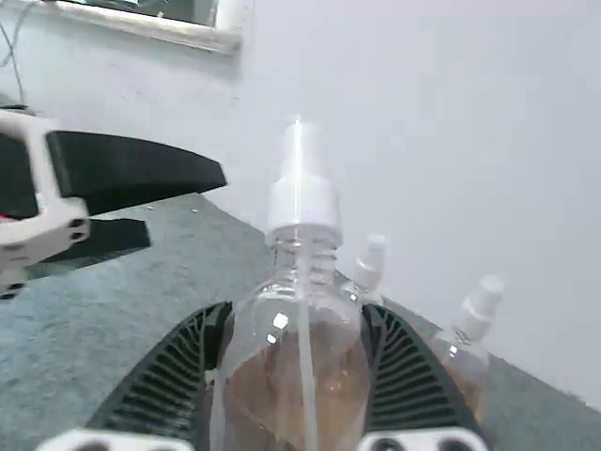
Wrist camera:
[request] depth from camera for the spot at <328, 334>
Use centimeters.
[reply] 11.8 centimeters.
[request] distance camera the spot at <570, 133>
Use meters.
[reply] 0.409 meters.
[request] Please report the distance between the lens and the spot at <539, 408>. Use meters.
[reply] 0.405 meters.
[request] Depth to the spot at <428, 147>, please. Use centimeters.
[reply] 49.6 centimeters.
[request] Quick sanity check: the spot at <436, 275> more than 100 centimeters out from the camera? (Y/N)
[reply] N.
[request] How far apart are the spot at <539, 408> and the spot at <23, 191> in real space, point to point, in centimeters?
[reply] 45.2 centimeters.
